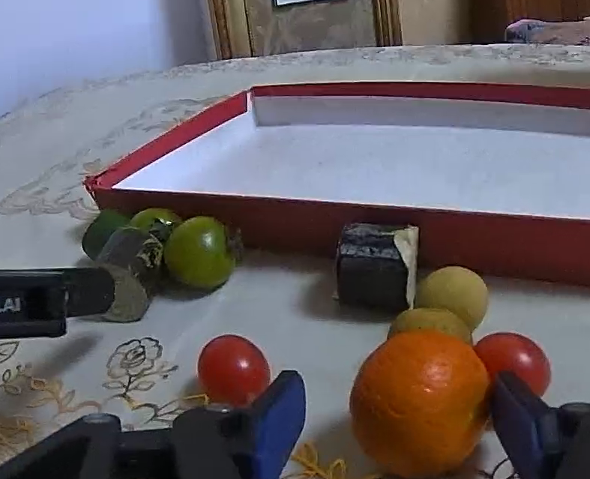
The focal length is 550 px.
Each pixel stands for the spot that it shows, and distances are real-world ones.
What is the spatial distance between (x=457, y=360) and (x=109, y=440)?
0.095 m

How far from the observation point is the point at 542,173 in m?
0.313

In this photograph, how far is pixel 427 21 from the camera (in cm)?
124.4

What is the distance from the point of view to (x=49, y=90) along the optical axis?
1.048 meters

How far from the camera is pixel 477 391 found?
0.461 feet

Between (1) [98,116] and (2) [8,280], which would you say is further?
(1) [98,116]

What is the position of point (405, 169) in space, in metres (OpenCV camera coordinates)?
(0.070, -0.045, 0.350)

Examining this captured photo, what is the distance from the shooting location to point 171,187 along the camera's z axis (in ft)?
1.292

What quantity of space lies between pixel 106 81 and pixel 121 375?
0.794 metres

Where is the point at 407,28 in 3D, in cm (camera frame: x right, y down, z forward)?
(25.2, -50.1, 123.5)

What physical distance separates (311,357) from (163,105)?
50.2 centimetres

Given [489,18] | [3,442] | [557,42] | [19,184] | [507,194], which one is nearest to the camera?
[3,442]

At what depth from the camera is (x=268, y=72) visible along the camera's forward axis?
696 millimetres

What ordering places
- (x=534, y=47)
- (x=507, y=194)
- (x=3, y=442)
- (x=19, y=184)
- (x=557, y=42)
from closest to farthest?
1. (x=3, y=442)
2. (x=507, y=194)
3. (x=19, y=184)
4. (x=534, y=47)
5. (x=557, y=42)

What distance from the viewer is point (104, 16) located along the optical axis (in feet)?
3.422

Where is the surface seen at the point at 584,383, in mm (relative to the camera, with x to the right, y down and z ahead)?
(98, 50, 169)

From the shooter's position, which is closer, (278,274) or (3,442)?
(3,442)

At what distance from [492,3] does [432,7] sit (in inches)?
5.66

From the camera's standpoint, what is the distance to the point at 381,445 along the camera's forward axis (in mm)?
141

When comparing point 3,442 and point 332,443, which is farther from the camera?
point 3,442

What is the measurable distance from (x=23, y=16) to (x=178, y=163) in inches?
32.81

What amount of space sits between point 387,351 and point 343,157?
252 millimetres

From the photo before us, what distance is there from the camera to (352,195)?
0.331 m
